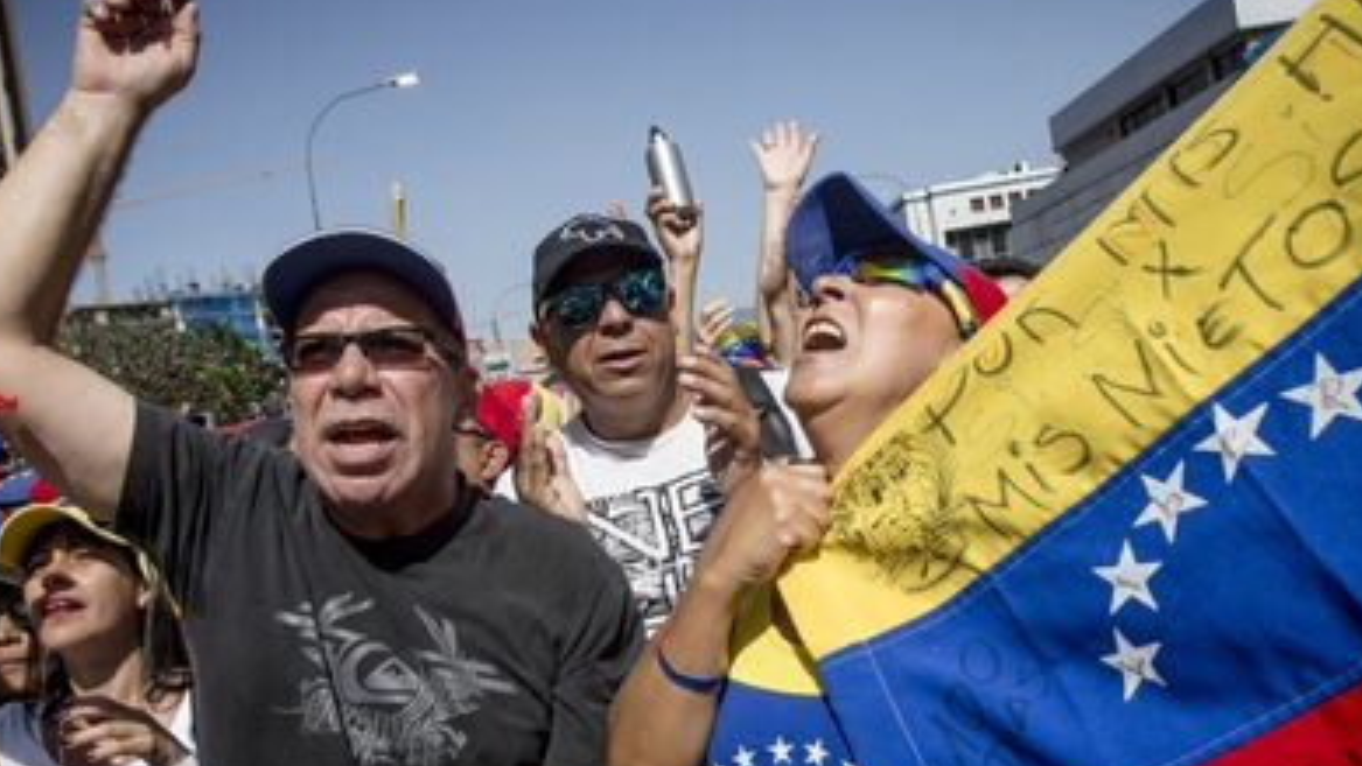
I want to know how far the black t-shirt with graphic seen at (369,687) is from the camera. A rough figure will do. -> Approximately 104 centimeters.
